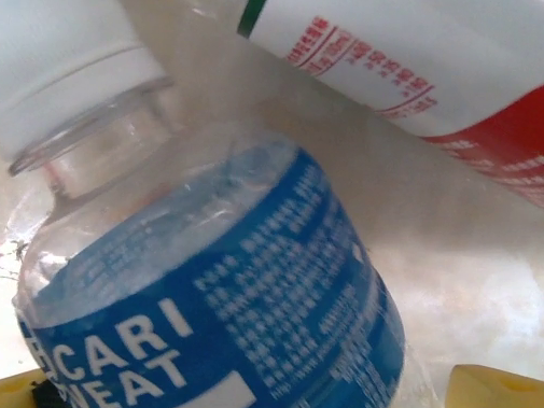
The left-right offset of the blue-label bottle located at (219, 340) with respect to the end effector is 0.7 centimetres left.
